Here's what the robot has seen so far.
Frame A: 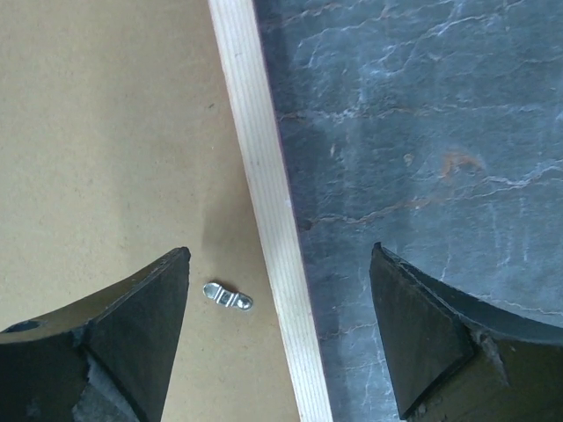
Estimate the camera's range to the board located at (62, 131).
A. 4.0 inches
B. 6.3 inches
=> B
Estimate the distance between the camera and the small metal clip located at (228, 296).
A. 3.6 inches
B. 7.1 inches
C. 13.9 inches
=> B
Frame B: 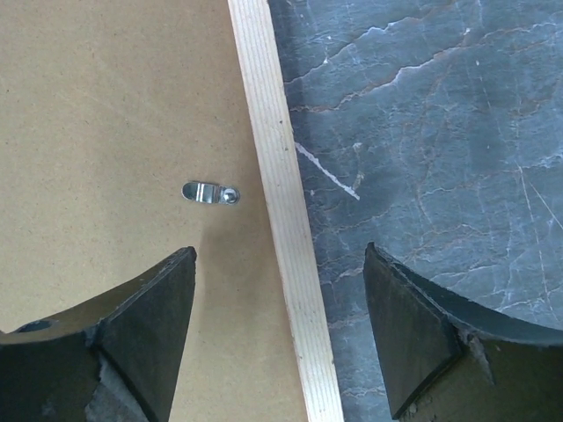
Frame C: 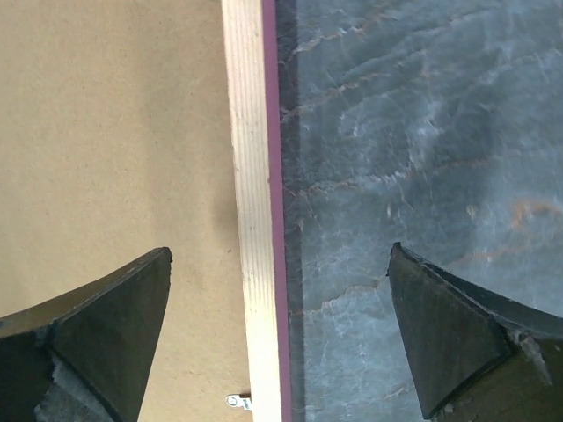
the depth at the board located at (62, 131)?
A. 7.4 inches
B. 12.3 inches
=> A
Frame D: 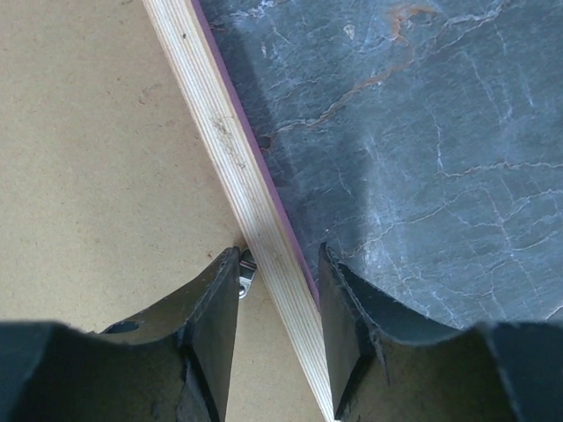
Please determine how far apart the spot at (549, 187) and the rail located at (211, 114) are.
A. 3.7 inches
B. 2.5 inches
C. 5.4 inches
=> C
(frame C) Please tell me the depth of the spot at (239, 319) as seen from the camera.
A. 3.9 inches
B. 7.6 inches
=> B
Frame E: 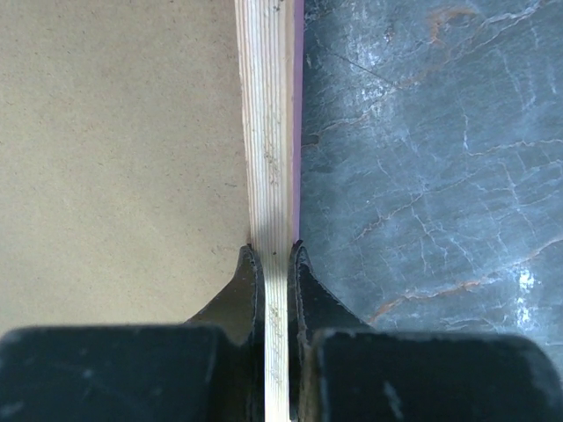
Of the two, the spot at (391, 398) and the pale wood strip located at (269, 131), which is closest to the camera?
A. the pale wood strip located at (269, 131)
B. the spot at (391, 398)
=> B
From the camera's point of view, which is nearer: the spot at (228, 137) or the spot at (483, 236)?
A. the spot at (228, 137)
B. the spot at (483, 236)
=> A
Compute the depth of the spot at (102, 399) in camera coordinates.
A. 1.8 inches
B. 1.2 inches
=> B
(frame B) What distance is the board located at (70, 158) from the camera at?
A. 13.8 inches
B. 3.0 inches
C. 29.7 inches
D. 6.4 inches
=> D
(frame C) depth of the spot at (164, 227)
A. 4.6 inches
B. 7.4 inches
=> B
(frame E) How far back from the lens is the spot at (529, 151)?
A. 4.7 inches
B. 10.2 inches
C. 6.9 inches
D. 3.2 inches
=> C
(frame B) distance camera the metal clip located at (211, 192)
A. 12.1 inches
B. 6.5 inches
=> B
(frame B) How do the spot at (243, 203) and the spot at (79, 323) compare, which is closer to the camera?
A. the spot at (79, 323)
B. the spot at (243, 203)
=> A
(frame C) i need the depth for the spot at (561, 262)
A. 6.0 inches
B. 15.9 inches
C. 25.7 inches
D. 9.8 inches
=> A
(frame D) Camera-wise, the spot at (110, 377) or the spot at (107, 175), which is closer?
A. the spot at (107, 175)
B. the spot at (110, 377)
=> B
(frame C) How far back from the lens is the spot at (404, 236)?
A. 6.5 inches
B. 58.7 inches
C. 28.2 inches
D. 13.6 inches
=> A
